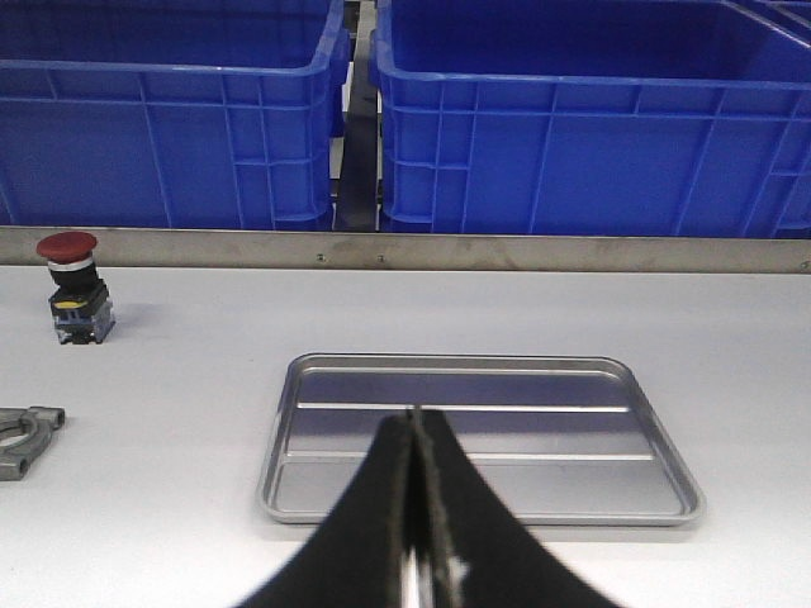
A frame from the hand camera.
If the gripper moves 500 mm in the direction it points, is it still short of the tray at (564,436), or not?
nope
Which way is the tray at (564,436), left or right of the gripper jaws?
right
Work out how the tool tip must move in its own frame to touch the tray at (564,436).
right: 95 mm, down: 149 mm and forward: 232 mm
